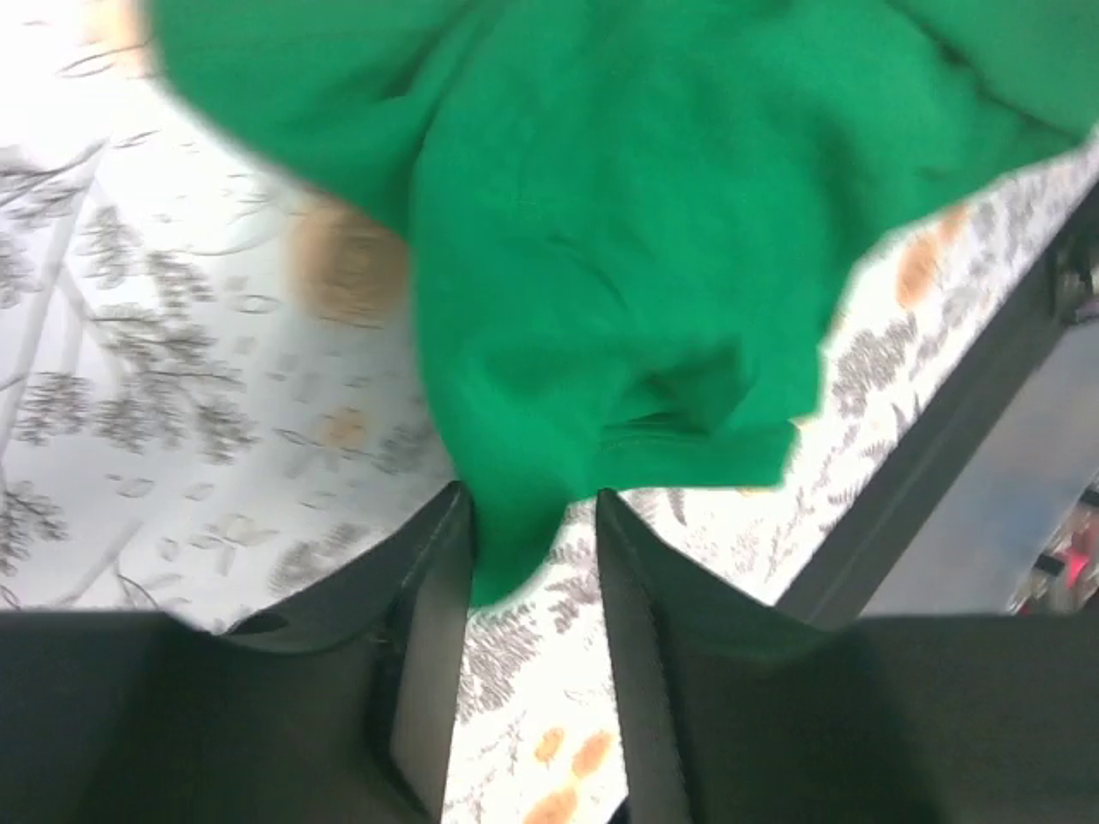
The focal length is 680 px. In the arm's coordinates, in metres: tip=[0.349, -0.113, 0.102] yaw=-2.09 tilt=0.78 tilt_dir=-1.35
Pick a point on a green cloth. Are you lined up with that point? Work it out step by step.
Green cloth: at (636, 189)
Where the gripper would land if lowered vertically: (461, 453)
Offset right in the image ~ 0.066 m
Offset up in the image ~ 0.062 m
Image right, in the arm's axes = (cos(yaw), sin(yaw)) = (cos(-2.09), sin(-2.09)) = (-0.496, -0.868)
Image up, in the arm's axes = (-sin(yaw), cos(yaw)) = (0.868, -0.496)
Move = offset right * image right + offset up * image up = 0.066 * (-0.496, -0.868) + 0.062 * (0.868, -0.496) = (0.021, -0.088) m
Target = tip + move = (0.349, -0.113) + (0.021, -0.088) = (0.370, -0.201) m
Length of the move = sqrt(0.021**2 + (-0.088)**2) = 0.090 m
Lined up (within 0.02 m)? 0.090 >= 0.02, so no
